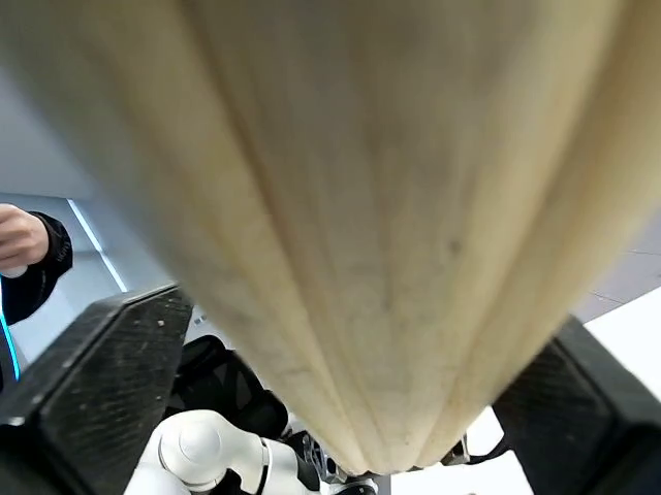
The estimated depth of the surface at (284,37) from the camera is 6.1 cm.
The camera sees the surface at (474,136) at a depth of 6.1 cm.
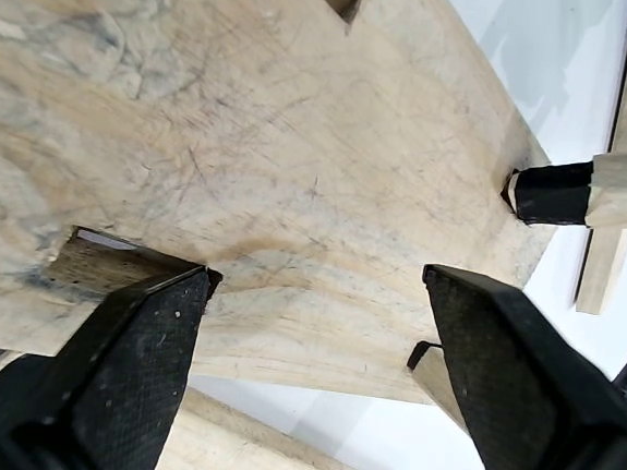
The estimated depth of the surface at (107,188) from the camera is 7.6 cm.
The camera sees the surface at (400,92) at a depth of 11.0 cm.
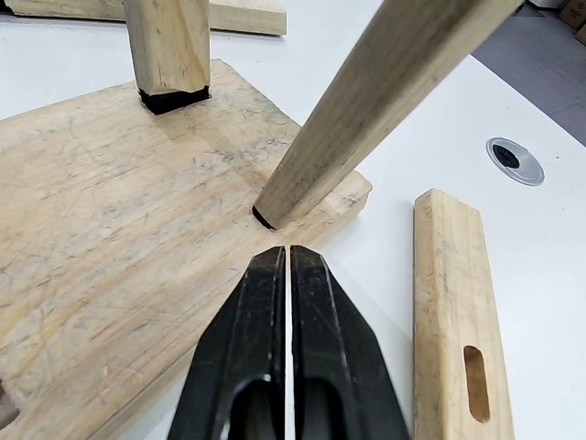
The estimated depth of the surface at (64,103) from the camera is 14.0 cm.
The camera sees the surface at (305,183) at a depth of 10.4 cm.
